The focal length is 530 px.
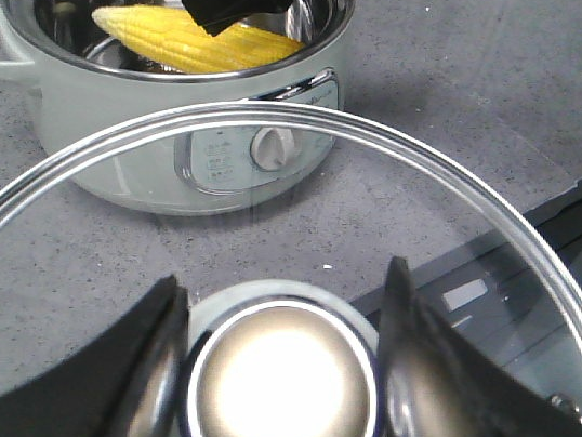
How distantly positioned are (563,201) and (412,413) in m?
0.42

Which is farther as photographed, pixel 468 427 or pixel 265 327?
pixel 265 327

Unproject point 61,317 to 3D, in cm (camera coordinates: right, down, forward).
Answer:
(-14.6, 6.3, 34.2)

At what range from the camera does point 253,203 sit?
38.5 cm

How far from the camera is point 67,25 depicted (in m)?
0.41

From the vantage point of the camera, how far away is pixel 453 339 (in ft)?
0.31

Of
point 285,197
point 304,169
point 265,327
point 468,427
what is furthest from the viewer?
point 285,197

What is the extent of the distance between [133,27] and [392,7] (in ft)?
1.14

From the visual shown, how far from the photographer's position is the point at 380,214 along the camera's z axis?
0.41 metres

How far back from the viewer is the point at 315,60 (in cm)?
32.4

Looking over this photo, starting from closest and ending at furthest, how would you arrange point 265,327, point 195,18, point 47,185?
point 265,327, point 47,185, point 195,18

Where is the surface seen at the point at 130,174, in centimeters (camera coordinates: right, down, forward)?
(-10.4, -2.9, 34.6)

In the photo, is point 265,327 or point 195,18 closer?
point 265,327

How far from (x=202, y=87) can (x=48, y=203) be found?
0.595ft

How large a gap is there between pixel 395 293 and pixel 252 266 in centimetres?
26.7

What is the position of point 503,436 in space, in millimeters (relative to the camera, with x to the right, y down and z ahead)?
(27, 28, 69)

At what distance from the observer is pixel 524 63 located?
56.7 cm

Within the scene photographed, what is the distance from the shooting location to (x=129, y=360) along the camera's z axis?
0.09 meters

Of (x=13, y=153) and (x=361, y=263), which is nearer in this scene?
(x=361, y=263)

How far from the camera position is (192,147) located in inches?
12.68

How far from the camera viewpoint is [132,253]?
378mm

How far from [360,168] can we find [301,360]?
1.154 ft

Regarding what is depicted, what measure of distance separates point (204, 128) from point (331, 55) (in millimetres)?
167
